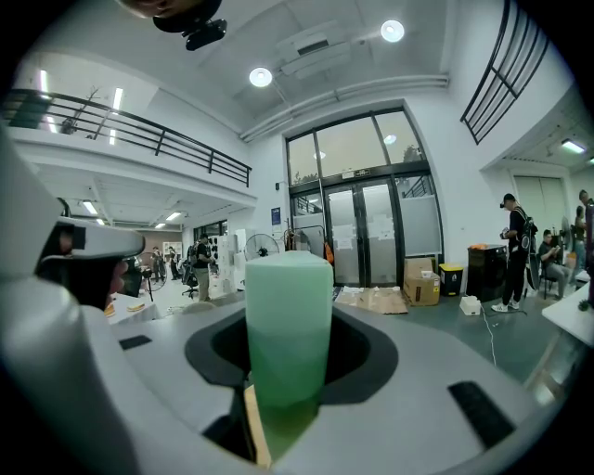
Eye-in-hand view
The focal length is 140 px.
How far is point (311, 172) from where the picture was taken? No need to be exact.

11 feet

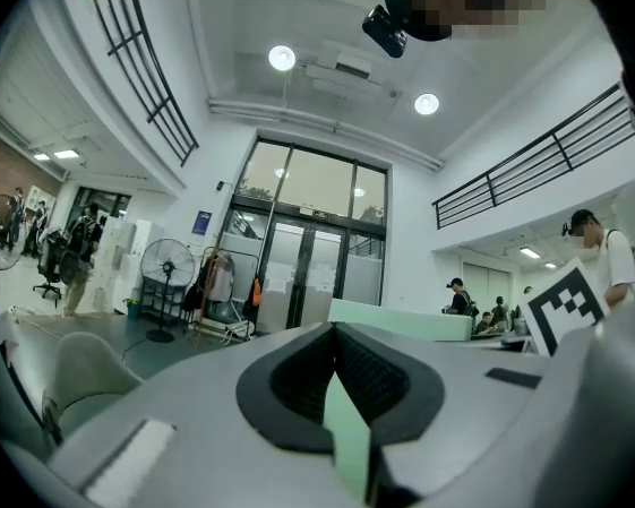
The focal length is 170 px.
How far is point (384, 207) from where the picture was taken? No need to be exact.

12 feet

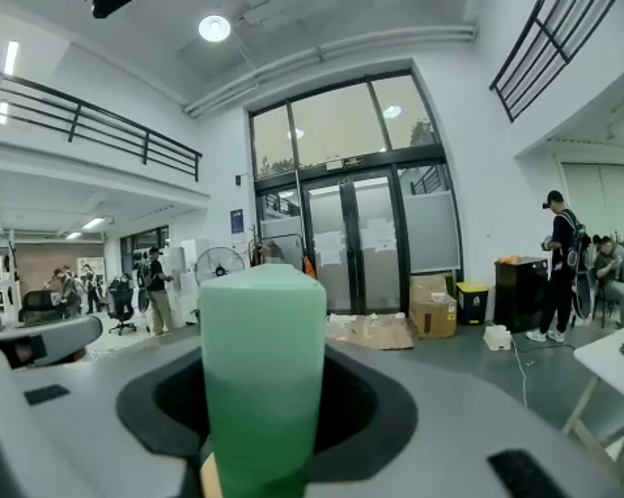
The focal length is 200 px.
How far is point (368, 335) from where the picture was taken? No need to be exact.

8 feet

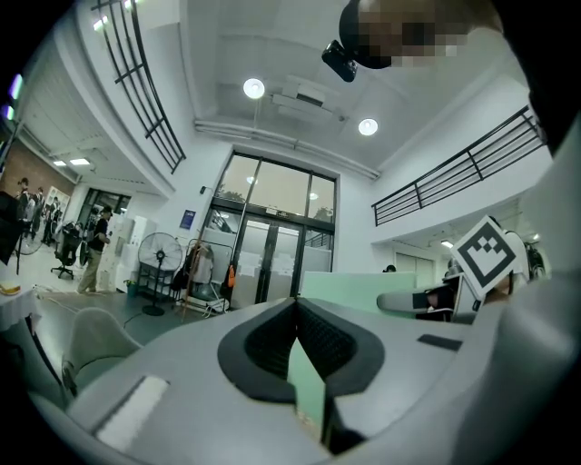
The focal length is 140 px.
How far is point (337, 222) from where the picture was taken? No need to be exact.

12 feet

